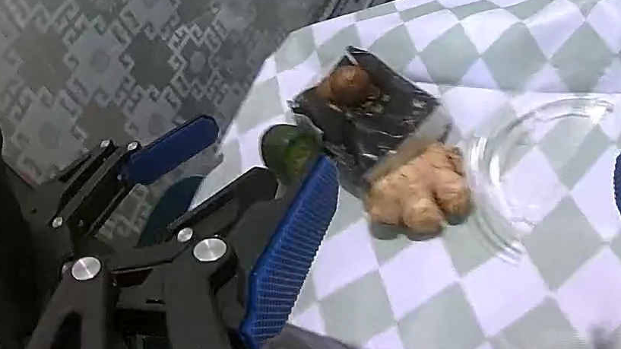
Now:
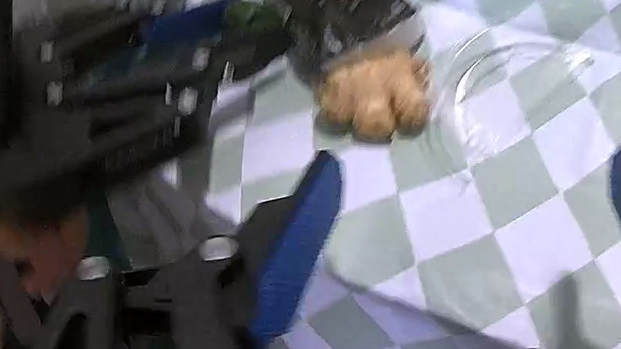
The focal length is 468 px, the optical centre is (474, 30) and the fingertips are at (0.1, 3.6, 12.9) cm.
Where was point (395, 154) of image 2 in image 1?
[449, 243]
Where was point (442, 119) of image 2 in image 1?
[485, 199]
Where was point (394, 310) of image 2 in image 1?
out of view
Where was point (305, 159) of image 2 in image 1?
[369, 265]
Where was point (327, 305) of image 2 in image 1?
out of view
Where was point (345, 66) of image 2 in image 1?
[384, 175]
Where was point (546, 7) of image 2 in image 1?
[558, 65]
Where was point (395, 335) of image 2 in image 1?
out of view
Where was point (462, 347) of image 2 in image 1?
out of view
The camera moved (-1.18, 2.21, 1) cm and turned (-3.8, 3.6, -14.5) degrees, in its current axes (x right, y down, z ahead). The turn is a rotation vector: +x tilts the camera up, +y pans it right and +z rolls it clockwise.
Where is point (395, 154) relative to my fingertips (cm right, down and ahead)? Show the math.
In image 1: (449, 243)
Lens distortion: too large to triangulate
Depth ~ 17.6 cm
Right of the camera ~ -3.1 cm
Down from the camera ~ 4.9 cm
Offset = (right, down, depth) - fingertips = (-3.1, 4.9, 17.6) - (0.1, 3.6, 12.9) = (-3.2, 1.3, 4.7) cm
Between the fingers? no
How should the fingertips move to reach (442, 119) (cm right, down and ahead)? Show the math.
In image 1: (485, 199)
Lens distortion: too large to triangulate
Depth ~ 19.2 cm
Right of the camera = (x - centre x) * depth / focal length = (442 - 474) * 19.2 / 468 = -1.3 cm
Down from the camera = (y - centre y) * depth / focal length = (119 - 30) * 19.2 / 468 = 3.7 cm
Offset = (right, down, depth) - fingertips = (-1.3, 3.7, 19.2) - (0.1, 3.6, 12.9) = (-1.4, 0.1, 6.3) cm
Between the fingers? no
